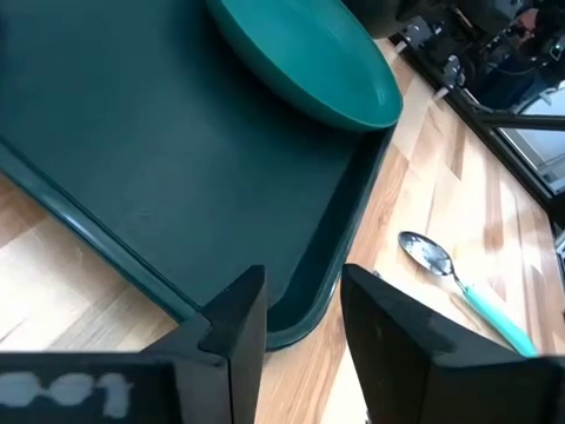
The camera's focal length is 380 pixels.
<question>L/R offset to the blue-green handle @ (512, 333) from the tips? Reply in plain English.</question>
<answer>It's 22.8 cm right.</answer>
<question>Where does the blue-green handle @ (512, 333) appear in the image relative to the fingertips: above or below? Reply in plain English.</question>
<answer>The blue-green handle @ (512, 333) appears below the fingertips in the image.</answer>
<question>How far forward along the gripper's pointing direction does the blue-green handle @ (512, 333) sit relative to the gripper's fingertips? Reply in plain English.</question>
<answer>The blue-green handle @ (512, 333): 21.9 cm.</answer>
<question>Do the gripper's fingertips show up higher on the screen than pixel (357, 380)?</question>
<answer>Yes.</answer>
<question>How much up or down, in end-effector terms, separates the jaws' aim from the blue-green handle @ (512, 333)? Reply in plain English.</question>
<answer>18.4 cm down.</answer>
